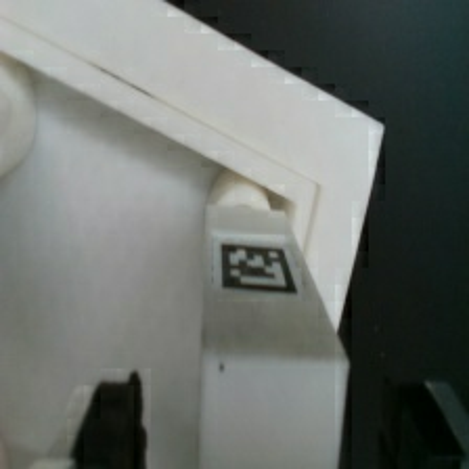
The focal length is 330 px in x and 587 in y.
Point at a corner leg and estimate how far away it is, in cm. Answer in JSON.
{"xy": [273, 346], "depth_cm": 6.8}
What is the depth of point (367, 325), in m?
0.182
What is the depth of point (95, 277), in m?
0.167
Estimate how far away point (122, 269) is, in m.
0.167
